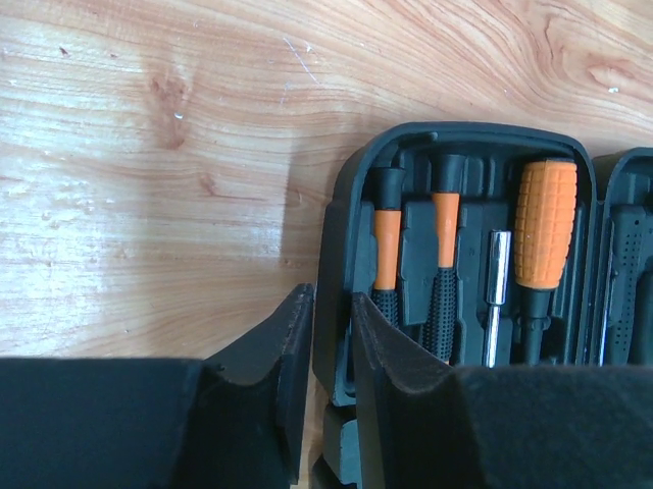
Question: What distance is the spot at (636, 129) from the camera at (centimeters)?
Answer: About 26.3 centimeters from the camera.

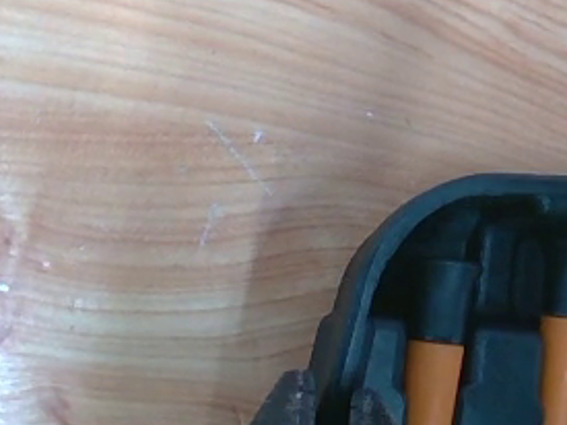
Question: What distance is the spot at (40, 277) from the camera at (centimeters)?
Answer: About 16.0 centimeters from the camera.

